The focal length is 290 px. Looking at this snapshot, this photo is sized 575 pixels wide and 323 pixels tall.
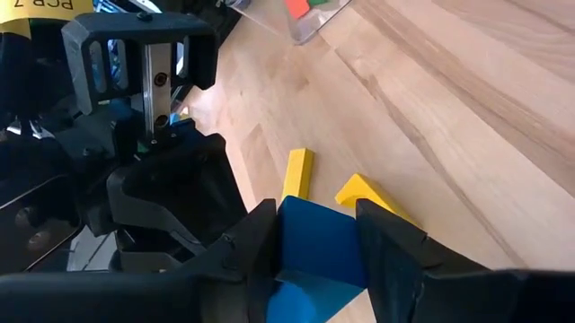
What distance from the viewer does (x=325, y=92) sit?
0.34m

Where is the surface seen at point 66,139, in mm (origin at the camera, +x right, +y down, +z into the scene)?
(-110, -12, 141)

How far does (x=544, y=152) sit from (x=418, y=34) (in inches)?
5.93

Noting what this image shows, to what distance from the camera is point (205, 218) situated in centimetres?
13.6

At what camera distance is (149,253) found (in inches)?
5.89

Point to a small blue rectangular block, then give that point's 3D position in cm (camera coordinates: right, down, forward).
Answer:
[314, 247], at (0.7, 2.5, 9.0)

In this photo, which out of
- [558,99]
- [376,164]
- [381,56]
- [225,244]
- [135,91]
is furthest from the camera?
[381,56]

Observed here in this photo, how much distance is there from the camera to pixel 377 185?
9.69 inches

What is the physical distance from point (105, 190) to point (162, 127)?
1.76 inches

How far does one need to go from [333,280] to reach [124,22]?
0.12 metres

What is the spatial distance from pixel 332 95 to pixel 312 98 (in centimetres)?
3.2

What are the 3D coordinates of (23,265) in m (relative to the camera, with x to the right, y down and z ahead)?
(-0.125, 0.047, 0.136)

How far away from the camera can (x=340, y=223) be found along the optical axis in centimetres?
9.8

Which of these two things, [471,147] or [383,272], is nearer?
[383,272]

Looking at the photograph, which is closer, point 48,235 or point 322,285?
point 322,285

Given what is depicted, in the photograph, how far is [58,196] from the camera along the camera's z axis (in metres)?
0.14

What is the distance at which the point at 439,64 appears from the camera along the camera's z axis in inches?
9.67

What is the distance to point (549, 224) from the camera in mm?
167
